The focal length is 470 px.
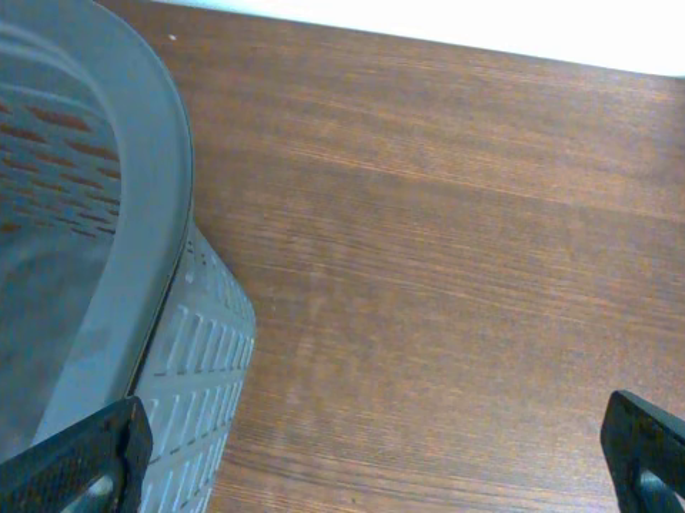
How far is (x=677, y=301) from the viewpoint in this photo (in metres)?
0.372

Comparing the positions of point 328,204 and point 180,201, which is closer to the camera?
point 180,201

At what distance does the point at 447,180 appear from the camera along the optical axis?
41.9 centimetres

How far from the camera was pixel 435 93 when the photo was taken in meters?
0.442

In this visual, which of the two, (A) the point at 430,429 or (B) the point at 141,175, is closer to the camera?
(B) the point at 141,175

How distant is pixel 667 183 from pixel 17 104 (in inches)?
18.78

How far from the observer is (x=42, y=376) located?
1.252 ft

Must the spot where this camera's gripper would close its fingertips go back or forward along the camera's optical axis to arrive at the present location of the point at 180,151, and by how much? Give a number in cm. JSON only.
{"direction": "forward", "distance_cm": 4.1}

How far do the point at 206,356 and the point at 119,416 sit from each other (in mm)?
169

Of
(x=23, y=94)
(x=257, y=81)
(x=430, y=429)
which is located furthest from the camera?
(x=257, y=81)

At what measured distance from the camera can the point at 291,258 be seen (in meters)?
0.413

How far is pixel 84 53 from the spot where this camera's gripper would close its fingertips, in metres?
0.141

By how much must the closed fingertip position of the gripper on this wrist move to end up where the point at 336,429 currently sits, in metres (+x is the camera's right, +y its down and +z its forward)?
(-0.011, 0.105, 0.278)

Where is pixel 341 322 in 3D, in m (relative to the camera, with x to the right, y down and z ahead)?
(0.000, 0.056, 0.394)

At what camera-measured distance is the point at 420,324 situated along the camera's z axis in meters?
0.388

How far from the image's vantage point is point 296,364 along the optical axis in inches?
15.30

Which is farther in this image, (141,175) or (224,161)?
(224,161)

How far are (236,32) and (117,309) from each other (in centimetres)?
43.2

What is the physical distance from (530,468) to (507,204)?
22.1 centimetres

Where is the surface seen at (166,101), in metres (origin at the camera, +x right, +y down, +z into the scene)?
(-0.052, -0.046, 0.140)

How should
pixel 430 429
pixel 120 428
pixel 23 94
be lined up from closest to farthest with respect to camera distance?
pixel 120 428 → pixel 23 94 → pixel 430 429

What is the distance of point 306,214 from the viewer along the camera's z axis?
42.3 cm

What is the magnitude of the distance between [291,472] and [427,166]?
28.6cm

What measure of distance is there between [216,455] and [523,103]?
40.5 centimetres

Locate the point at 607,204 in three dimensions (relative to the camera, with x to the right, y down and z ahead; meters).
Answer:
(0.239, -0.047, 0.399)

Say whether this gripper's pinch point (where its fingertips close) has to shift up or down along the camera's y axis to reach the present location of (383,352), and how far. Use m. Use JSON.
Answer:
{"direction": "down", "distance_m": 0.046}

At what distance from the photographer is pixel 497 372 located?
1.220ft
